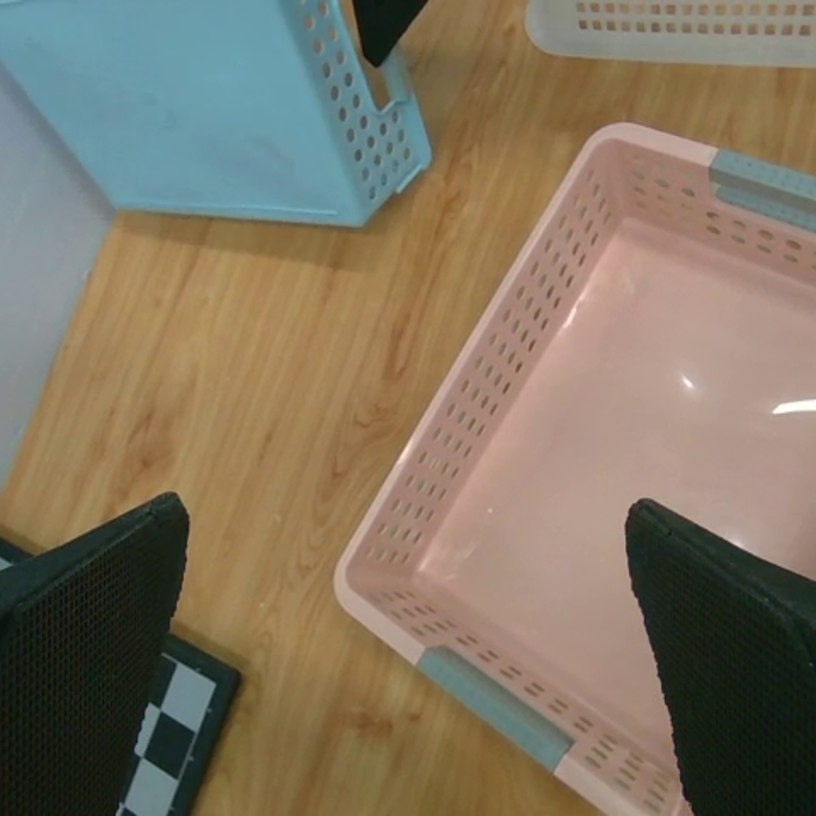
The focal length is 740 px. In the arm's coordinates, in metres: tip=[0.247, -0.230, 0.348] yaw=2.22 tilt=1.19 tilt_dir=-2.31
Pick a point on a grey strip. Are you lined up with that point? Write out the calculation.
Grey strip: pixel (531, 731)
Where the gripper would land if lowered vertically: (635, 592)
Gap right in the picture ≈ -0.035 m
Gap up in the picture ≈ -0.068 m
Picture right, in the arm's axes = (cos(yaw), sin(yaw)) = (cos(2.22), sin(2.22)) = (-0.605, 0.797)
Picture up, in the arm's axes = (-sin(yaw), cos(yaw)) = (-0.797, -0.605)
Move = gap right × picture right + gap up × picture up = -0.035 × (-0.605, 0.797) + (-0.068) × (-0.797, -0.605) = (0.075, 0.013) m
New position = tip + move = (0.247, -0.230) + (0.075, 0.013) = (0.322, -0.217) m
Length of the move = √(0.075² + 0.013²) = 0.076 m
Lined up (within 0.02 m)? 0.076 ≥ 0.02, so no
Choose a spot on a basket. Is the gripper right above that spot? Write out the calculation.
Basket: pixel (742, 330)
Where the gripper would land if lowered vertically: (635, 592)
Gap right in the picture ≈ 0.074 m
Gap up in the picture ≈ 0.145 m
Picture right, in the arm's axes = (cos(yaw), sin(yaw)) = (cos(2.22), sin(2.22)) = (-0.605, 0.797)
Picture up, in the arm's axes = (-sin(yaw), cos(yaw)) = (-0.797, -0.605)
Move = gap right × picture right + gap up × picture up = 0.074 × (-0.605, 0.797) + 0.145 × (-0.797, -0.605) = (-0.160, -0.029) m
New position = tip + move = (0.247, -0.230) + (-0.160, -0.029) = (0.087, -0.259) m
Length of the move = √((-0.160)² + (-0.029)²) = 0.163 m
Lined up (within 0.02 m)? 0.163 ≥ 0.02, so no
